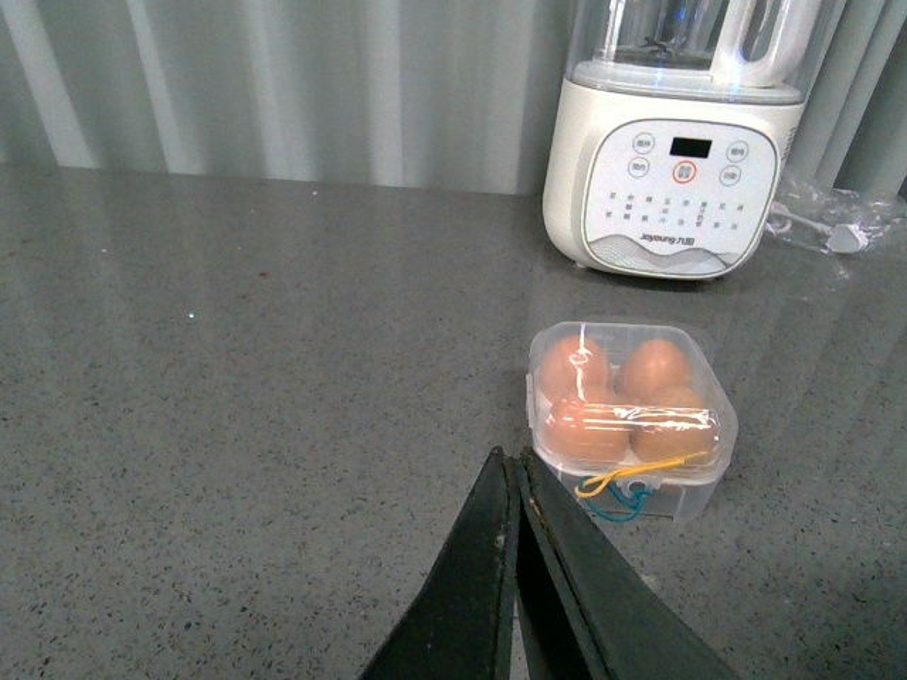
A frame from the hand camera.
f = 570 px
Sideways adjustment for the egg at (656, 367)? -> right by 0.105 metres
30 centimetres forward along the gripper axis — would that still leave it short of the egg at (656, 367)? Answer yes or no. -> no
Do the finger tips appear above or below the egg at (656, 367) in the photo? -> below
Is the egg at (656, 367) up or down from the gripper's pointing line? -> down
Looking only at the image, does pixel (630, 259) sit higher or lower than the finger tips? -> higher
